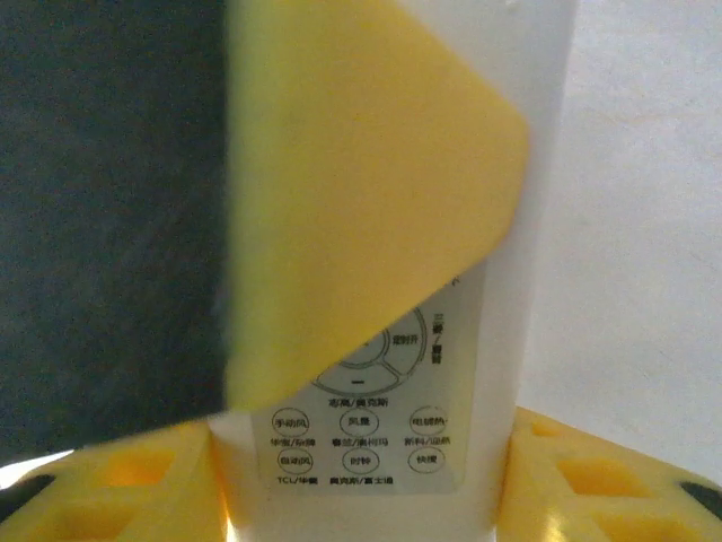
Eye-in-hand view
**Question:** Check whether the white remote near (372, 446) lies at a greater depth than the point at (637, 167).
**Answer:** No

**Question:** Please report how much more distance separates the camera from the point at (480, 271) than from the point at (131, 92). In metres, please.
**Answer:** Approximately 0.031 m

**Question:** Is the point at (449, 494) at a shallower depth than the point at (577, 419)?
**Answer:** Yes

